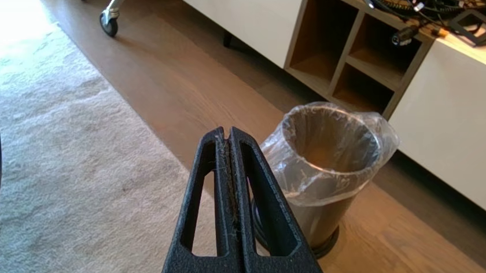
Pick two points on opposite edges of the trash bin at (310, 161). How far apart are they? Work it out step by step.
Actual span ≈ 19.5 cm
Edge pixels: (270, 135), (358, 192)
Span in pixels = sqrt((358 - 270)^2 + (192 - 135)^2) = 105 px
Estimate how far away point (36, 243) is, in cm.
89.3
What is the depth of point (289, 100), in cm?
135.7
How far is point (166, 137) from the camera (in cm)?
118.2
